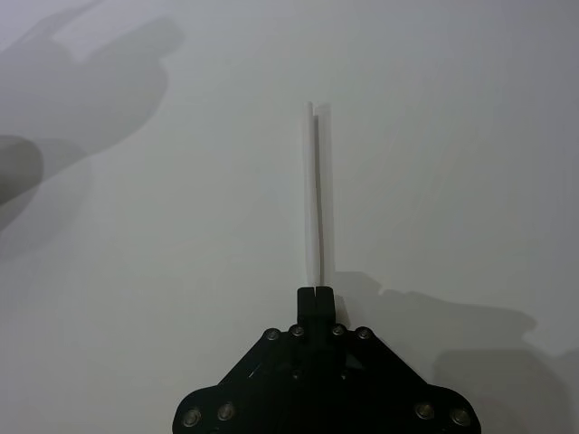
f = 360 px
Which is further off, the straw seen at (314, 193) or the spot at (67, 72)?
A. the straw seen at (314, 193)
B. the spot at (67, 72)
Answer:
B. the spot at (67, 72)
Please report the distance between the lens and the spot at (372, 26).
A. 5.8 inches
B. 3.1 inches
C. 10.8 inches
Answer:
C. 10.8 inches
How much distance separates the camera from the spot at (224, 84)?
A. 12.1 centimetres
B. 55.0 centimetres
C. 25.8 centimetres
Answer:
C. 25.8 centimetres
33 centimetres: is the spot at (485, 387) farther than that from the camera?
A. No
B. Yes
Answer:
A. No
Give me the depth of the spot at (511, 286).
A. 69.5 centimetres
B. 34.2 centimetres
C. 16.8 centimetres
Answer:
C. 16.8 centimetres
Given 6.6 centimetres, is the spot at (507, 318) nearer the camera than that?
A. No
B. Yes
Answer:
A. No
